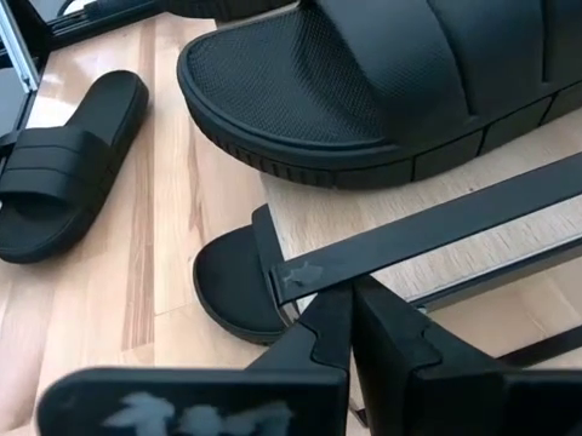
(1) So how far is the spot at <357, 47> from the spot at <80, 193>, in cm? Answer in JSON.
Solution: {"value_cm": 32.1}
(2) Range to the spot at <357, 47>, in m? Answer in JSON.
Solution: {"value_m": 0.125}
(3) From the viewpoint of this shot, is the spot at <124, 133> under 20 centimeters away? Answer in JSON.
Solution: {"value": false}
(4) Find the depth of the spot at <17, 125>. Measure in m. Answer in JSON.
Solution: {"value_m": 0.525}
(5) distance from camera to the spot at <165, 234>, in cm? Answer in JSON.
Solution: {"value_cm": 35.3}
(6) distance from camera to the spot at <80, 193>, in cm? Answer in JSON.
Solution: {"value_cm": 36.3}
